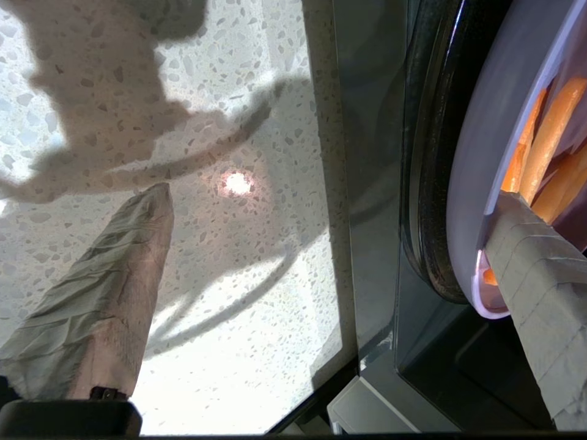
**quick check: pixel (554, 91) or pixel (81, 311) closer to cam?**
pixel (81, 311)

**From the camera's point of view, which is nearer: pixel (32, 42) or the dark turntable near (430, 183)?**
pixel (32, 42)

**Looking at this photo, what's the depth of pixel (582, 160) in m? Number only.**
0.202

**Find the distance between pixel (455, 204) and the camera. Answer in m. Number only.**
0.128

**Pixel (455, 204) to the dark turntable near (430, 183), how far in m? Number only.**
0.010

**Can you tell how far pixel (430, 227) is from the camera in m? Number only.**
0.141

**Give the 3D distance separating pixel (554, 91) and pixel (430, 227). Answer in m. Number only.**
0.069

